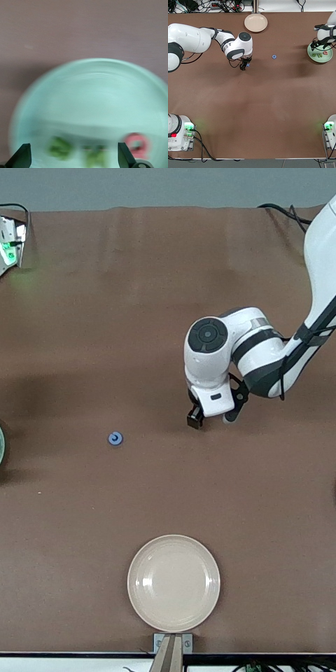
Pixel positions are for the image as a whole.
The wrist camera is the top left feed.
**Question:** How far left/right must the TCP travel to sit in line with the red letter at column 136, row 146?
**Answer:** Something like 78 mm to the right.

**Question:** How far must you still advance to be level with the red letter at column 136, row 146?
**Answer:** It's 21 mm.

